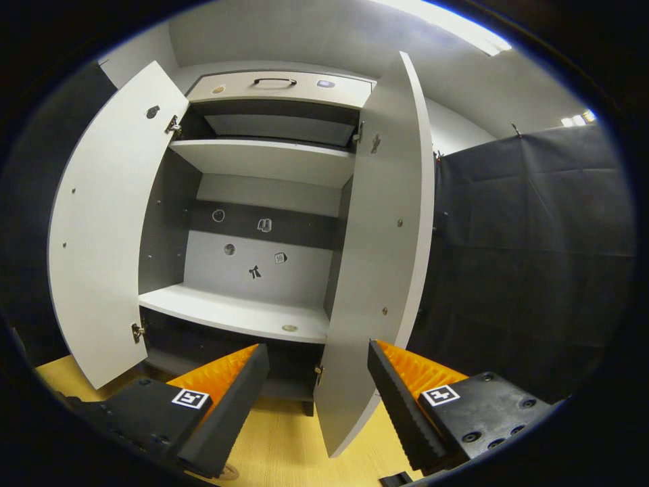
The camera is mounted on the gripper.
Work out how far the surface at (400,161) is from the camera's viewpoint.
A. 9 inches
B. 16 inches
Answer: A
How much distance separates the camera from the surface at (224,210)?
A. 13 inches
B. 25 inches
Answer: B
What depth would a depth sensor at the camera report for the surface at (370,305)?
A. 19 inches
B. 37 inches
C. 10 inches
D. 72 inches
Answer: C
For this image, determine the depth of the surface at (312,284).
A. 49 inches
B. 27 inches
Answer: B
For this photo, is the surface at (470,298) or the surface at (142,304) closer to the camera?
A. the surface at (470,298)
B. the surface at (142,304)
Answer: B
